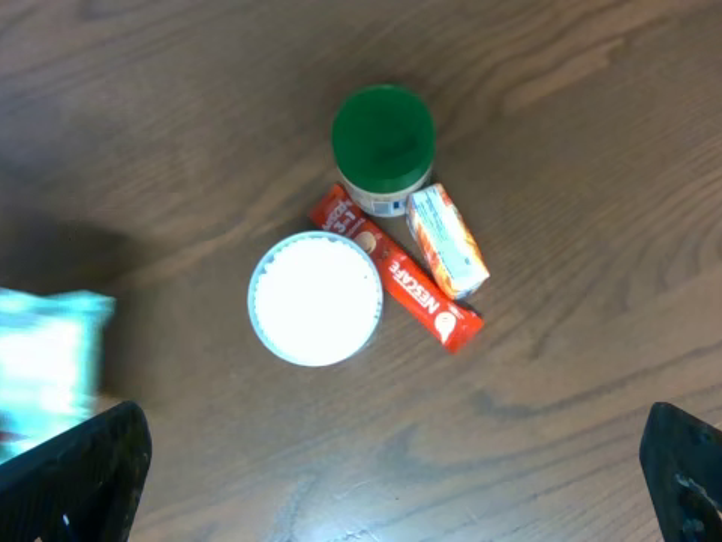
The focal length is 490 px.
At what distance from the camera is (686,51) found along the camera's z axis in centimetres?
38.2

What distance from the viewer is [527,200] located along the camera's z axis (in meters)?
0.372

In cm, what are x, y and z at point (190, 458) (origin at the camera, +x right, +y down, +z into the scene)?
(-12.4, 13.7, 36.3)

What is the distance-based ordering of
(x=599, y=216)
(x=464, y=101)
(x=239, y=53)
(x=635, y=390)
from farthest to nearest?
(x=239, y=53) > (x=464, y=101) > (x=599, y=216) > (x=635, y=390)

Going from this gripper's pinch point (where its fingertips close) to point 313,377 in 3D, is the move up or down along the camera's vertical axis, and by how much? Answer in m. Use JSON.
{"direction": "down", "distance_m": 0.044}

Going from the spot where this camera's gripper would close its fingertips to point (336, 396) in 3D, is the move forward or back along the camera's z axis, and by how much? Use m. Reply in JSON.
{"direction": "forward", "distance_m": 0.265}

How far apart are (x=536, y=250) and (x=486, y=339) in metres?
0.078

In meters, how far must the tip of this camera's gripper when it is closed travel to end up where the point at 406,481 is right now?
0.276

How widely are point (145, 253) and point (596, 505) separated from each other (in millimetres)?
383

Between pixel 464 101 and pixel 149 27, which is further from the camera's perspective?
pixel 149 27

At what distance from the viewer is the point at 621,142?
0.374 meters

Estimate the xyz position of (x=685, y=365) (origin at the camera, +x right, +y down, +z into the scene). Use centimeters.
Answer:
(23.6, 6.9, 33.9)

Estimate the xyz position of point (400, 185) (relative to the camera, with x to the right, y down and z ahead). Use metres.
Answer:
(0.025, -0.053, 0.305)

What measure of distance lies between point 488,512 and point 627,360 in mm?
148

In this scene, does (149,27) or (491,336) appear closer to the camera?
(491,336)

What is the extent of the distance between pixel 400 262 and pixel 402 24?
0.687 feet

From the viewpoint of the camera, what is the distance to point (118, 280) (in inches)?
15.46

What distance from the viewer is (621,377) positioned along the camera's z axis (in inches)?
13.48

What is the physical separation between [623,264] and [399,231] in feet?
0.563

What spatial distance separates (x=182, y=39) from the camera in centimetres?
42.7

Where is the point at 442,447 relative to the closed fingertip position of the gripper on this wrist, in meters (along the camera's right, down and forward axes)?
(0.054, 0.092, 0.251)

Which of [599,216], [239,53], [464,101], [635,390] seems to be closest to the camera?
[635,390]

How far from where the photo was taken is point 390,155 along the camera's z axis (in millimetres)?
302

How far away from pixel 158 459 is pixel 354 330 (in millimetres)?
194

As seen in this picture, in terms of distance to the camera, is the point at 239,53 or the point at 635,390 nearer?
the point at 635,390

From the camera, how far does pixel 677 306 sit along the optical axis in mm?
347

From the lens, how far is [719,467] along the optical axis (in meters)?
0.069
